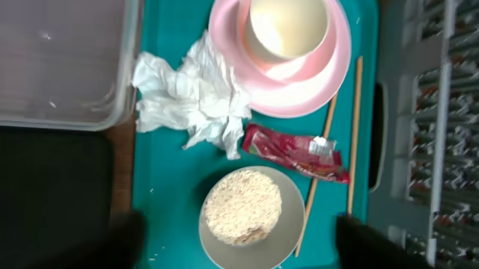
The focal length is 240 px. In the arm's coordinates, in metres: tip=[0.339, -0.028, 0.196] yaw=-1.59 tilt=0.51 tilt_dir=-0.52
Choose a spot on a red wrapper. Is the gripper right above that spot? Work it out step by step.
Red wrapper: pixel (296, 150)
Going straight down, the gripper lands at: (195, 160)
Error right in the image ≈ 0.128 m
Error up in the image ≈ 0.011 m
Image right, in the arm's axes = (cos(yaw), sin(yaw)) = (cos(-1.59), sin(-1.59)) = (-0.019, -1.000)
Image up, in the arm's axes = (-sin(yaw), cos(yaw)) = (1.000, -0.019)
Move = error right * image right + error up * image up = 0.128 * (-0.019, -1.000) + 0.011 * (1.000, -0.019) = (0.009, -0.128) m
Goal = tip + move = (0.339, -0.028) + (0.009, -0.128) = (0.348, -0.156) m
Length of the move = sqrt(0.009^2 + (-0.128)^2) = 0.128 m
Lined up (within 0.02 m)? 0.128 >= 0.02, so no
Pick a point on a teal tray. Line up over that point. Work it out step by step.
Teal tray: pixel (165, 187)
Going straight down, the gripper lands at: (195, 160)
Error right in the image ≈ -0.034 m
Error up in the image ≈ -0.032 m
Image right, in the arm's axes = (cos(yaw), sin(yaw)) = (cos(-1.59), sin(-1.59)) = (-0.019, -1.000)
Image up, in the arm's axes = (-sin(yaw), cos(yaw)) = (1.000, -0.019)
Move = error right * image right + error up * image up = -0.034 * (-0.019, -1.000) + (-0.032) * (1.000, -0.019) = (-0.031, 0.035) m
Goal = tip + move = (0.339, -0.028) + (-0.031, 0.035) = (0.308, 0.007) m
Length of the move = sqrt((-0.031)^2 + 0.035^2) = 0.047 m
Lined up before moving (within 0.02 m)? 0.047 >= 0.02, so no
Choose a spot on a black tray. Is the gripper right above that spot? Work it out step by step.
Black tray: pixel (52, 195)
Going straight down, the gripper lands at: (195, 160)
Error right in the image ≈ -0.150 m
Error up in the image ≈ -0.035 m
Image right, in the arm's axes = (cos(yaw), sin(yaw)) = (cos(-1.59), sin(-1.59)) = (-0.019, -1.000)
Image up, in the arm's axes = (-sin(yaw), cos(yaw)) = (1.000, -0.019)
Move = error right * image right + error up * image up = -0.150 * (-0.019, -1.000) + (-0.035) * (1.000, -0.019) = (-0.032, 0.151) m
Goal = tip + move = (0.339, -0.028) + (-0.032, 0.151) = (0.307, 0.123) m
Length of the move = sqrt((-0.032)^2 + 0.151^2) = 0.154 m
Lined up (within 0.02 m)? 0.154 >= 0.02, so no
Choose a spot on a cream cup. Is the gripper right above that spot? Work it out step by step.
Cream cup: pixel (288, 31)
Going straight down, the gripper lands at: (195, 160)
Error right in the image ≈ 0.085 m
Error up in the image ≈ 0.137 m
Image right, in the arm's axes = (cos(yaw), sin(yaw)) = (cos(-1.59), sin(-1.59)) = (-0.019, -1.000)
Image up, in the arm's axes = (-sin(yaw), cos(yaw)) = (1.000, -0.019)
Move = error right * image right + error up * image up = 0.085 * (-0.019, -1.000) + 0.137 * (1.000, -0.019) = (0.135, -0.088) m
Goal = tip + move = (0.339, -0.028) + (0.135, -0.088) = (0.474, -0.116) m
Length of the move = sqrt(0.135^2 + (-0.088)^2) = 0.161 m
Lined up (within 0.02 m)? 0.161 >= 0.02, so no
